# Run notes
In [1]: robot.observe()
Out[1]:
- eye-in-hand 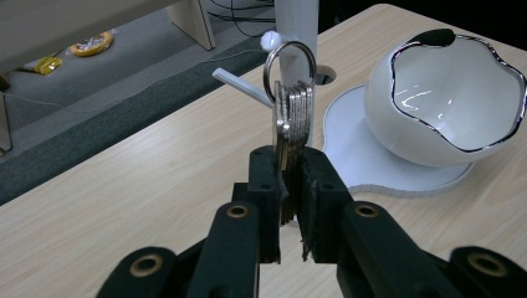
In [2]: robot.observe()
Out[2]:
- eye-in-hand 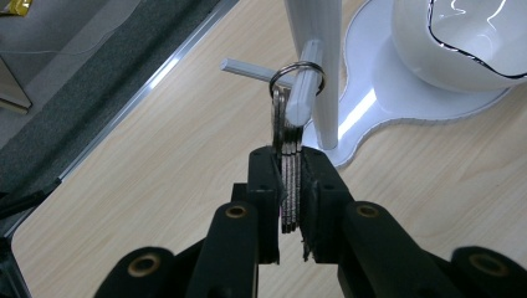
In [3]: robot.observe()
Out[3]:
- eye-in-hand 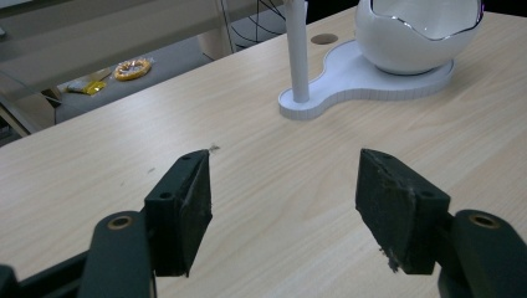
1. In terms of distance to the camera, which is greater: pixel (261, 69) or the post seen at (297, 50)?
Pixel (261, 69) is the farther one.
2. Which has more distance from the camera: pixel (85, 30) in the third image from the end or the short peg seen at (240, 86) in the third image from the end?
Pixel (85, 30) in the third image from the end.
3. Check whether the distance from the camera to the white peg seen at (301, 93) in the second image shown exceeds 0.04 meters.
yes
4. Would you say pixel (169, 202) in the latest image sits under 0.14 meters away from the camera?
yes
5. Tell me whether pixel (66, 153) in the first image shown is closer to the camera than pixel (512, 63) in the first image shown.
no
